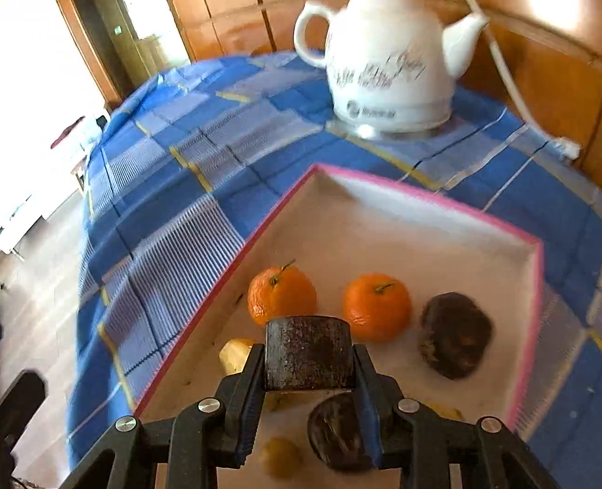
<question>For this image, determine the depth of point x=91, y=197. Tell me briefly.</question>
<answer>Maybe 0.390 meters.</answer>
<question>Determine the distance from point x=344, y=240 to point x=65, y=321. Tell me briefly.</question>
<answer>About 1.435 meters.</answer>
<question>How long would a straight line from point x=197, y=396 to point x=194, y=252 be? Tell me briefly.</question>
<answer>roughly 0.124 meters</answer>
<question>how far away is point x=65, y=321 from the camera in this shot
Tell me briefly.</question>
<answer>Its depth is about 0.972 meters.</answer>
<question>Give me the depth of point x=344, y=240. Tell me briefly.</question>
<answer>Around 0.211 meters.</answer>
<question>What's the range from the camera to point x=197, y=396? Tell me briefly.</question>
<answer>About 0.159 meters.</answer>
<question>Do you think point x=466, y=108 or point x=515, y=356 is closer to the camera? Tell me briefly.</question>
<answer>Point x=515, y=356 is closer to the camera.</answer>
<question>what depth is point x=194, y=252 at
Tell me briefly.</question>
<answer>It's 0.237 meters away.</answer>
